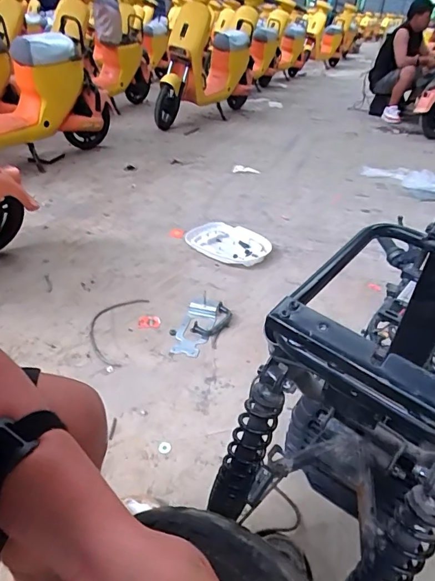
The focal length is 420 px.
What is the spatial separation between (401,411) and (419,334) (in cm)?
31.2

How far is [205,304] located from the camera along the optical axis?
1.414m

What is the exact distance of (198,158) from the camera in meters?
2.764

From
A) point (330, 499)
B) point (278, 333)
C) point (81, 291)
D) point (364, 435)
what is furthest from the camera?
point (81, 291)

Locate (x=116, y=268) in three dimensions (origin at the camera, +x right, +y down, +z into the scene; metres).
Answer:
(-0.376, -0.081, 1.558)

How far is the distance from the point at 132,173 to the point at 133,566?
7.811 ft

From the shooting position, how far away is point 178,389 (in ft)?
3.690

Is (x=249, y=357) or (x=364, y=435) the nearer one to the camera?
(x=364, y=435)

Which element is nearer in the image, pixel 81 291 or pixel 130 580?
pixel 130 580

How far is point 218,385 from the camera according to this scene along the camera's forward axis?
3.769 feet

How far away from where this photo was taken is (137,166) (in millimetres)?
2439

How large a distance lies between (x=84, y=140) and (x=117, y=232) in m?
1.160

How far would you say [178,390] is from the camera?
1.121m

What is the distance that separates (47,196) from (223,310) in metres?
1.168

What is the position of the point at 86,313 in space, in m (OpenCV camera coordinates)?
(-0.426, 0.075, 1.366)

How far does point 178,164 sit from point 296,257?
1.132 metres

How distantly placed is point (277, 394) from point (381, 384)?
160mm

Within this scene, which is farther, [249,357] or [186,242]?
[186,242]

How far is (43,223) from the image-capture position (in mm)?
1866

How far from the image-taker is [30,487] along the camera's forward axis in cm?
30.4

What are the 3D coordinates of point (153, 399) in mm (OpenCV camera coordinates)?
(-167, 284, 1092)

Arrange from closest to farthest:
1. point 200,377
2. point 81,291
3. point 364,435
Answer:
point 364,435 → point 200,377 → point 81,291

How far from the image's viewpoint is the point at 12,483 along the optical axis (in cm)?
30.7
